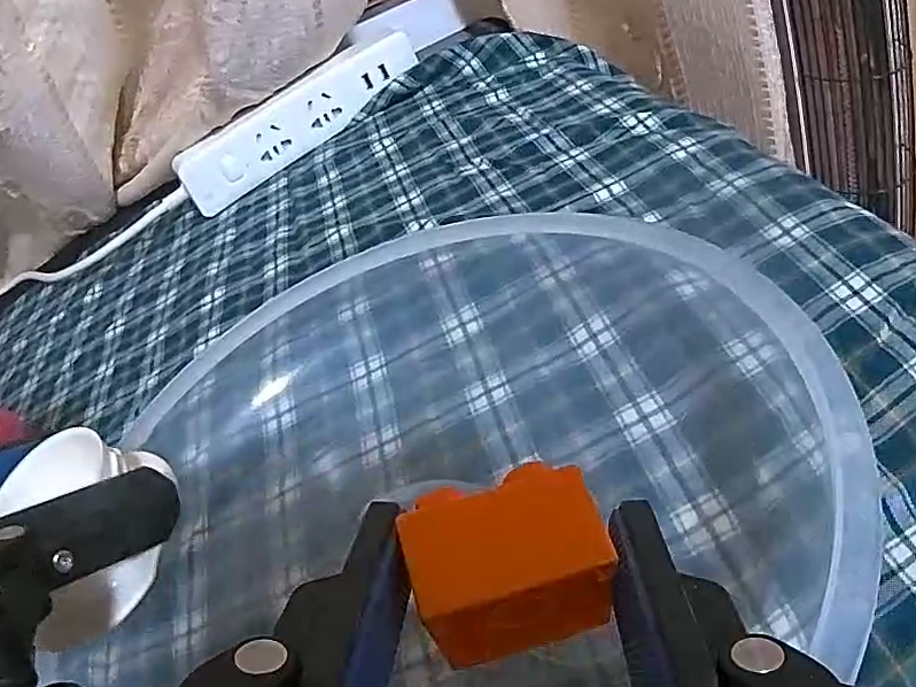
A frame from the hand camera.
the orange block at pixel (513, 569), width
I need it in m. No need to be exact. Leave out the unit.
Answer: 0.03
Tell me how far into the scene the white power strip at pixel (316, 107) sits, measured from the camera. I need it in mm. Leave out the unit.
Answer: 453
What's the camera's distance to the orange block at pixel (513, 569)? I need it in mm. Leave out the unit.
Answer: 103
